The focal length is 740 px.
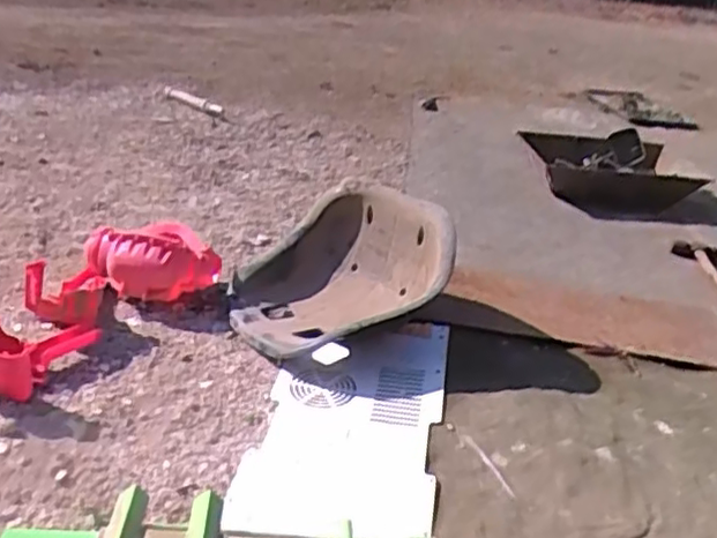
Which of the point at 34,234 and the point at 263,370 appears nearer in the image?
the point at 263,370

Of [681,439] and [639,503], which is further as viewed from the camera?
[681,439]

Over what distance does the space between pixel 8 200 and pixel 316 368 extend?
1155mm

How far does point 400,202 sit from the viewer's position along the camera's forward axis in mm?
1499

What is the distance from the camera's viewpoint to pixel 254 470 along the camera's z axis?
1.13m

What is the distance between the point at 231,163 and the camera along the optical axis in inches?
84.94

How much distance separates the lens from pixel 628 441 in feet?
4.00

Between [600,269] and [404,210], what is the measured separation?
482mm

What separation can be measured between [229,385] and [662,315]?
2.814 ft

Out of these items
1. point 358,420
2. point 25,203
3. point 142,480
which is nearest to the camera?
point 142,480

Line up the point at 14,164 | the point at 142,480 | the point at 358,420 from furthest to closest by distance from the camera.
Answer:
1. the point at 14,164
2. the point at 358,420
3. the point at 142,480

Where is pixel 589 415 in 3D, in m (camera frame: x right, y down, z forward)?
(0.387, 0.245, 1.255)

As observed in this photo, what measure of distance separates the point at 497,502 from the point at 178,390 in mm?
564

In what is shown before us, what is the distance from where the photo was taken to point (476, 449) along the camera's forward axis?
3.839 feet

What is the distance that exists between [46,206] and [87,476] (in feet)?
3.61

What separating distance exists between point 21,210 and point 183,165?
1.538 feet

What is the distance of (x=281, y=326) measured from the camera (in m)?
1.43

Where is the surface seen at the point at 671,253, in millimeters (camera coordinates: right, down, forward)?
(723, -36, 1736)

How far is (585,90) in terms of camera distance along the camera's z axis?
261.5 centimetres

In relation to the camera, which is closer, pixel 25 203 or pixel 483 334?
pixel 483 334

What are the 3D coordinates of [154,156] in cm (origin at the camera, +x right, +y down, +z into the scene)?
(-62.9, -34.6, 227.9)

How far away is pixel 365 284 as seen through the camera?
1493mm

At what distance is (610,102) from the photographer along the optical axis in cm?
254.1
